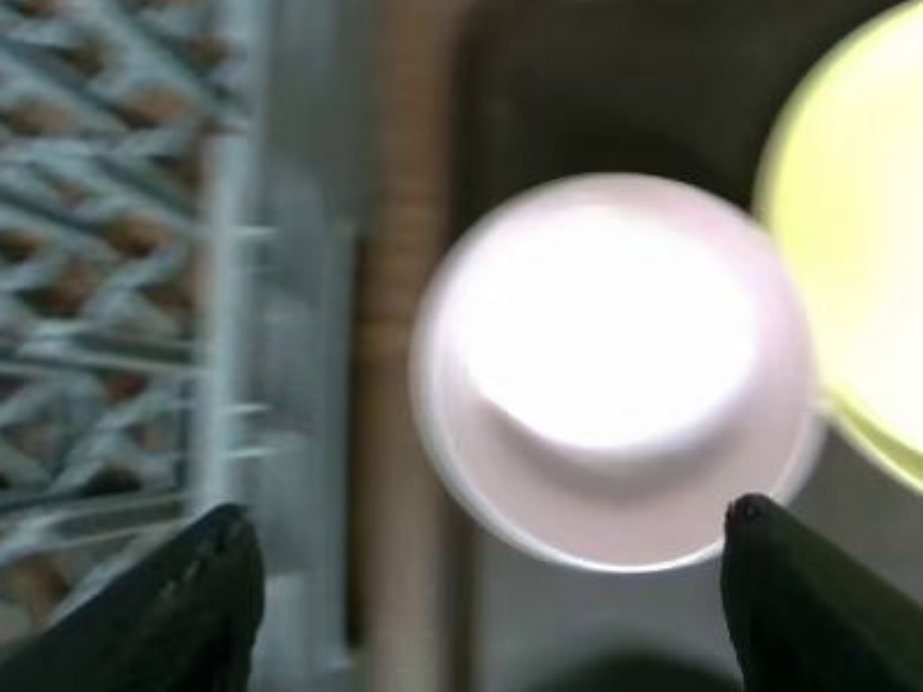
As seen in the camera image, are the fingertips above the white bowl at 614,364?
No.
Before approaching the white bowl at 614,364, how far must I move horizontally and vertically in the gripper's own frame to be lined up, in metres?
right 0.047; down 0.069
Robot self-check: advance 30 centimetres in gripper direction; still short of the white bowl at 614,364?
No.
